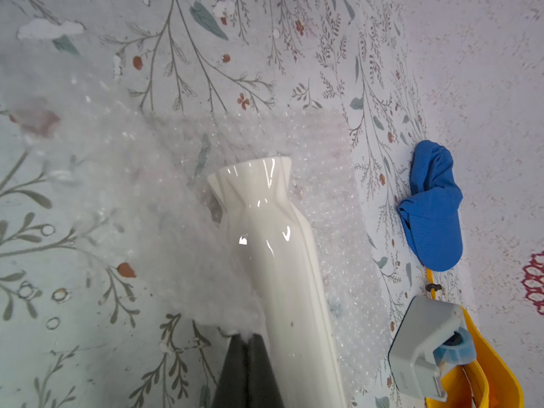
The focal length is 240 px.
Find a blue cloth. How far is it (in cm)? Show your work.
Position in the image: (427, 210)
Edges: (430, 141), (430, 268)
Apparent span = 268 - 141 = 127 px
True span: about 18.7 cm
Distance = focal length * true span / apparent span = 240 * 18.7 / 127 = 35.3 cm
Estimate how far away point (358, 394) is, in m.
0.244
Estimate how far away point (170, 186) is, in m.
0.154
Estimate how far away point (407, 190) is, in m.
0.372
